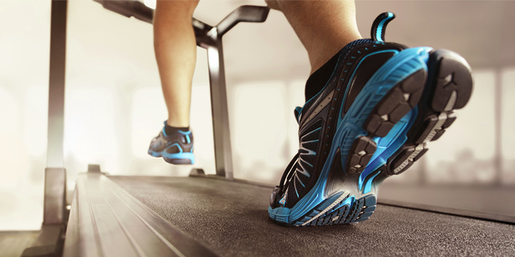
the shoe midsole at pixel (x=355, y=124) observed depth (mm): 339
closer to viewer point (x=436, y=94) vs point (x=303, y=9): point (x=436, y=94)
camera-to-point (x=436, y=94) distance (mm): 307
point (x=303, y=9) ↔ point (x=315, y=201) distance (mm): 282
